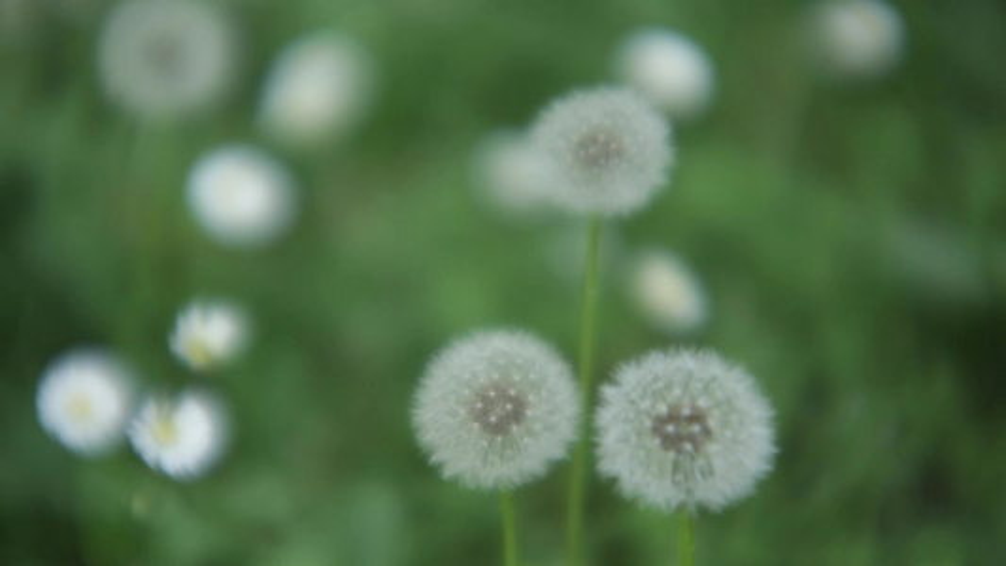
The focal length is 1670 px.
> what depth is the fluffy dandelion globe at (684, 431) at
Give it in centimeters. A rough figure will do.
~42 cm.
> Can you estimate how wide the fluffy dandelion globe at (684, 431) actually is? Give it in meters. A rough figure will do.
~0.04 m.
